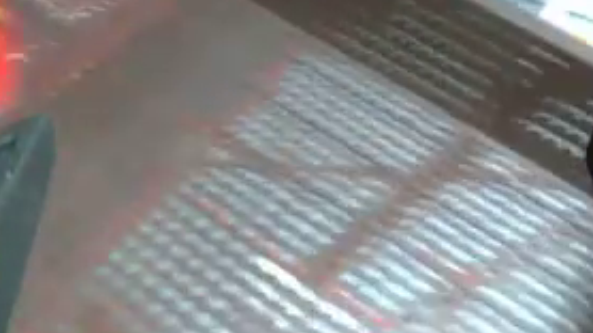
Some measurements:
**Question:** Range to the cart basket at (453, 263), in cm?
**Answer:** It's about 38.5 cm away.

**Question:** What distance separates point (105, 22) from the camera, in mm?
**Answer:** The camera is 442 mm from point (105, 22).

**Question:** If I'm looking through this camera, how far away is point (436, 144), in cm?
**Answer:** Depth: 43.3 cm.

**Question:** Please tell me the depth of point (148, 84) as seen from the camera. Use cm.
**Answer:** Somewhere near 41.8 cm.

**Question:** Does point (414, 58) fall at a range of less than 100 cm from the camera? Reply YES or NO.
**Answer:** YES.

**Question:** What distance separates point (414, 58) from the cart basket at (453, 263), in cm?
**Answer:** Close to 13.5 cm.

